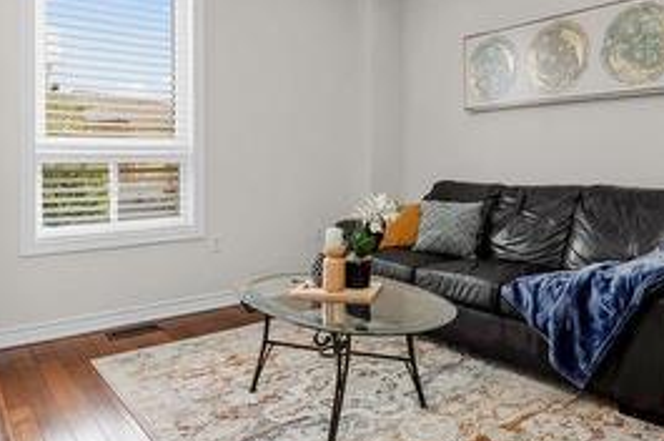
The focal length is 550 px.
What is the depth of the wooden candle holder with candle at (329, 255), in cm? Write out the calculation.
Opposite edges: (331, 225), (328, 291)
Physical size: about 29.7 cm
Size in the image = sqrt((331 - 328)^2 + (291 - 225)^2) = 66 px
Depth = focal length * physical size / size in the image = 550 * 29.7 / 66 = 247.5 cm
